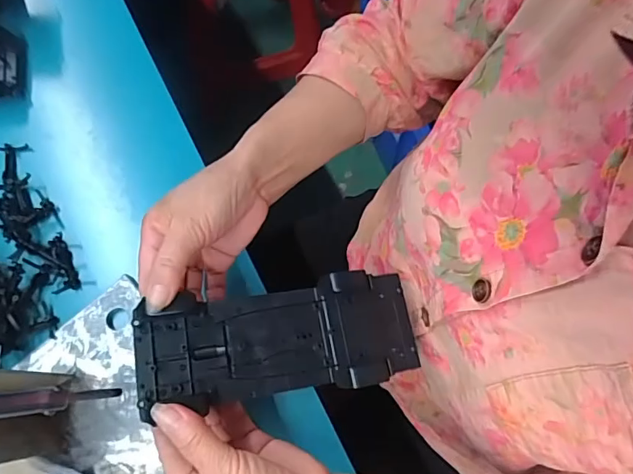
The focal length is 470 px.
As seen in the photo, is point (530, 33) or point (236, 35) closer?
point (530, 33)

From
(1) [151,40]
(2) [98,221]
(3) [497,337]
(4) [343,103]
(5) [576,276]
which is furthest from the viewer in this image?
(1) [151,40]

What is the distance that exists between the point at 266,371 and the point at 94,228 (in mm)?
217

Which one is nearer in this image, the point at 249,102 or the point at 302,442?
the point at 302,442

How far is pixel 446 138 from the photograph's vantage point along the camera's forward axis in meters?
0.31

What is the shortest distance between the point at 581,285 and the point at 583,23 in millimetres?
126

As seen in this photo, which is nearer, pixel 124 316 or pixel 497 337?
pixel 497 337

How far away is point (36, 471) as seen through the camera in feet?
1.02

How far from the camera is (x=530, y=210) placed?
0.26m

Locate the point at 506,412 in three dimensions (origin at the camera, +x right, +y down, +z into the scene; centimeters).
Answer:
(11.5, 10.7, 28.8)

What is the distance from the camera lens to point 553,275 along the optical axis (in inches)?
9.65

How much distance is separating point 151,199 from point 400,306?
0.24 metres

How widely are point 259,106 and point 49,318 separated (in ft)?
3.96

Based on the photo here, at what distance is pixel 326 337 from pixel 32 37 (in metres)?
0.44

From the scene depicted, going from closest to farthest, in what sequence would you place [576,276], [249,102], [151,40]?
[576,276] → [151,40] → [249,102]

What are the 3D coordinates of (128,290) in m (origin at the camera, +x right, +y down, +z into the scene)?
(-0.159, 0.045, 0.388)

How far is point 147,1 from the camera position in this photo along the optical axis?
1.08 meters

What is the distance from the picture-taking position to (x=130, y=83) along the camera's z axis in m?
0.47

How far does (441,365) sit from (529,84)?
0.22 m

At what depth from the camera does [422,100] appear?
394mm

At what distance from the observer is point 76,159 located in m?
0.44

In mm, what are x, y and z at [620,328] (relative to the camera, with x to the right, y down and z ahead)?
(142, 43, 225)

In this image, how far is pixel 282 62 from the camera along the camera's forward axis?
1152 mm
